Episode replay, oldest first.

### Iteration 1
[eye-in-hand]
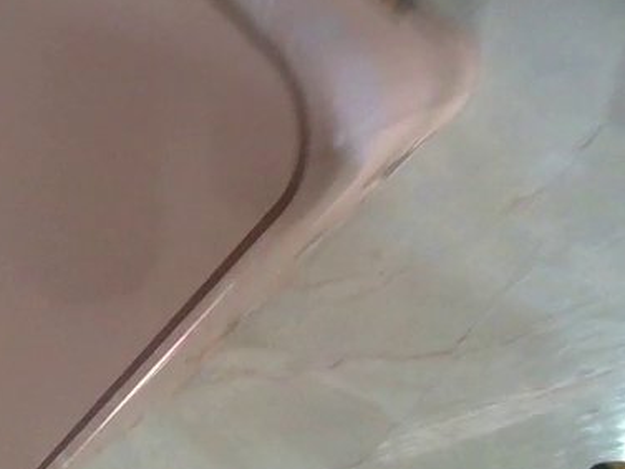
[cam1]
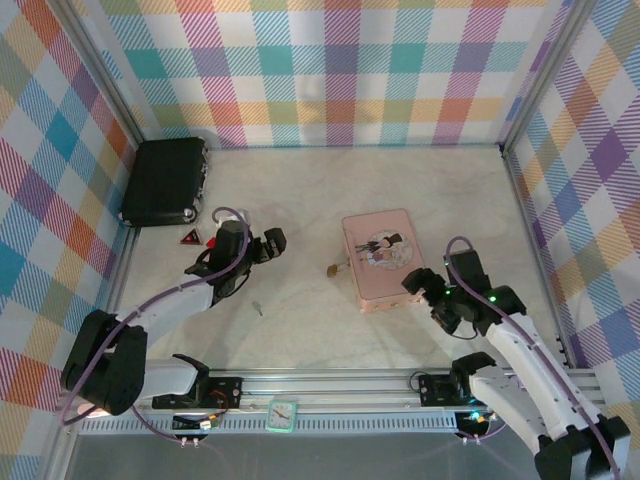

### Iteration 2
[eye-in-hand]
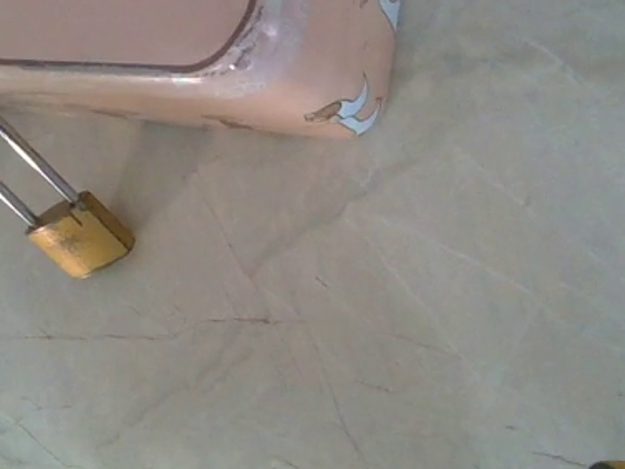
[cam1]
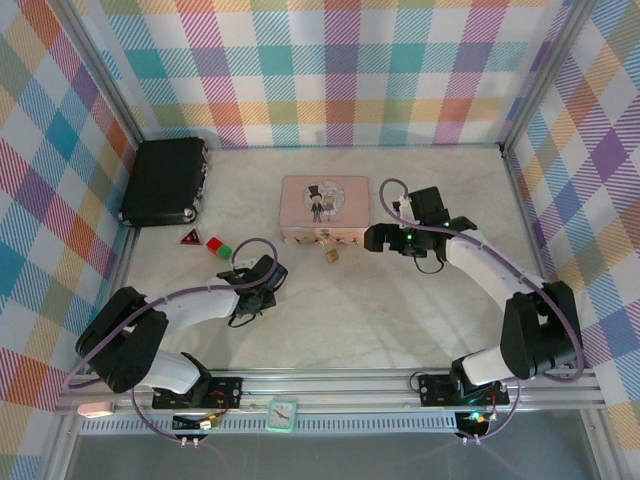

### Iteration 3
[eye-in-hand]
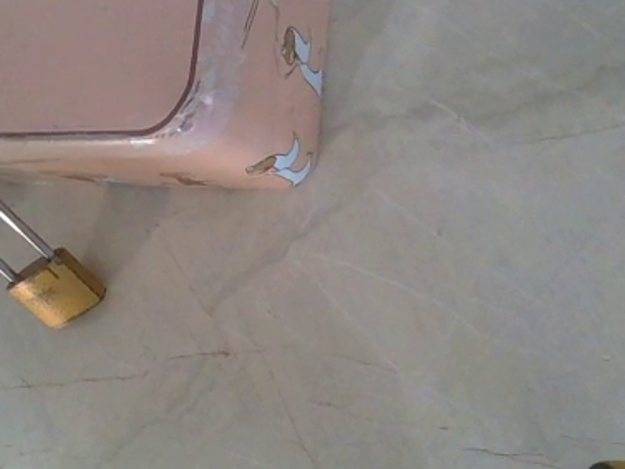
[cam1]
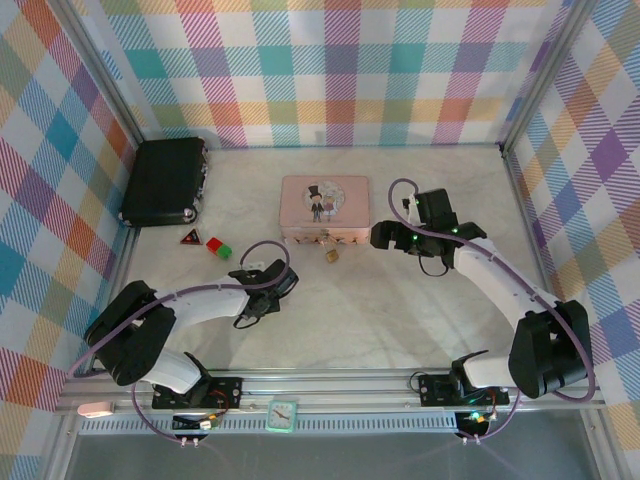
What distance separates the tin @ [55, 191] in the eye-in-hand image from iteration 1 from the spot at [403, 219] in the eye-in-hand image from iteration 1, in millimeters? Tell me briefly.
Roughly 91 mm.
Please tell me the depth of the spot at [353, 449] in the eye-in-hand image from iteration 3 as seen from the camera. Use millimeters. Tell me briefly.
Around 218 mm.
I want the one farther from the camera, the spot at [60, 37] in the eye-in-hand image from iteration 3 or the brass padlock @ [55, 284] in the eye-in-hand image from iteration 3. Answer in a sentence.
The brass padlock @ [55, 284] in the eye-in-hand image from iteration 3 lies farther out.
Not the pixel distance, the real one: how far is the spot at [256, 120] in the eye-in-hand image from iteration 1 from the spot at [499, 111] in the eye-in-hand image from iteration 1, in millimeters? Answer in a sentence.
My estimate is 83 mm.
